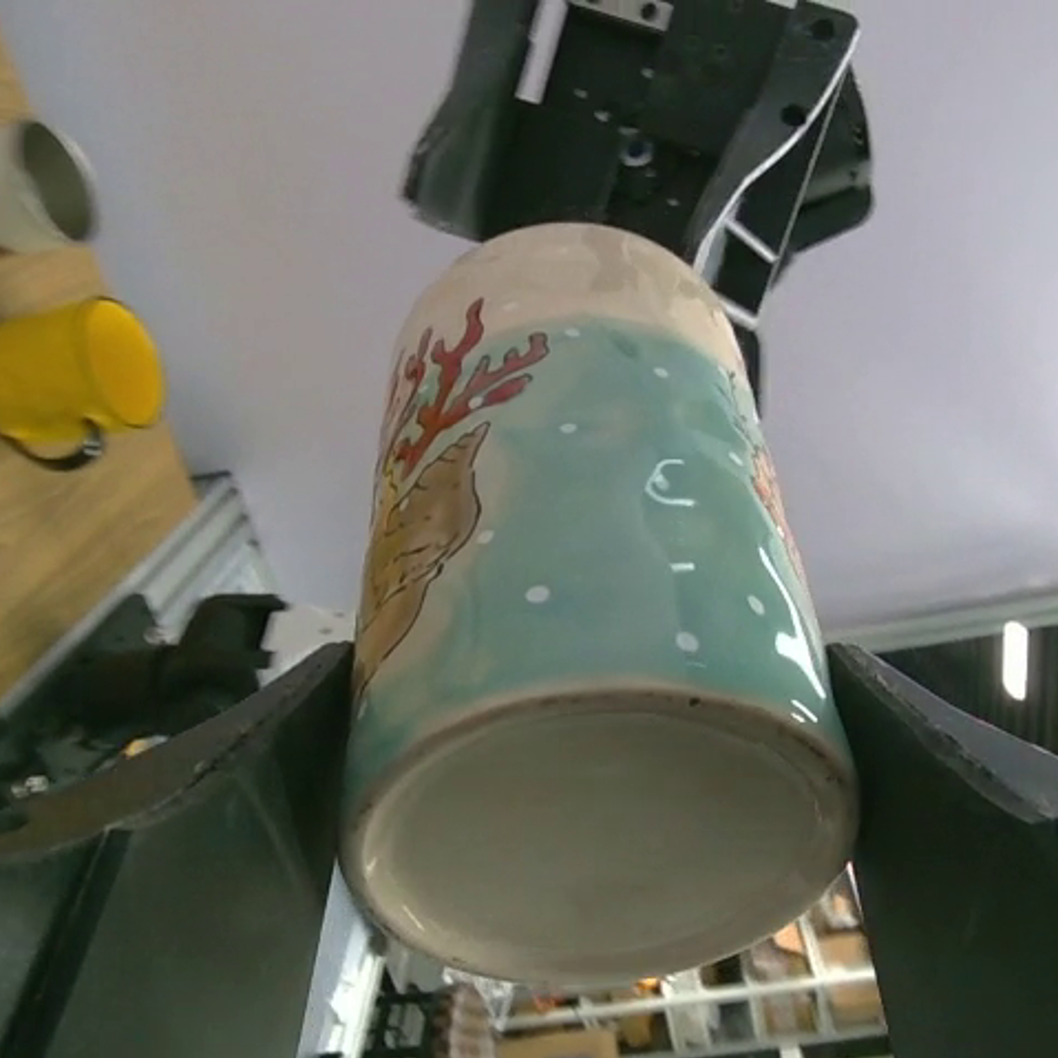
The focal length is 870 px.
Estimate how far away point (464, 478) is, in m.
0.139
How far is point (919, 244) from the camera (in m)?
0.772
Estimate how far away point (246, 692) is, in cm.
54.8
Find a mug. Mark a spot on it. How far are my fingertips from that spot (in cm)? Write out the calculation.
Where the fingertips would meet: at (591, 639), depth: about 14.9 cm
Mug: at (71, 374), depth: about 53.4 cm
Ahead = object depth - fingertip depth = 53.4 - 14.9 = 38.5 cm
Right of the fingertips: about -33.0 cm
Down from the fingertips: about -11.9 cm
Total distance = sqrt(ahead^2 + right^2 + down^2) = sqrt(38.5^2 + (-33.0)^2 + (-11.9)^2) = 52.1 cm
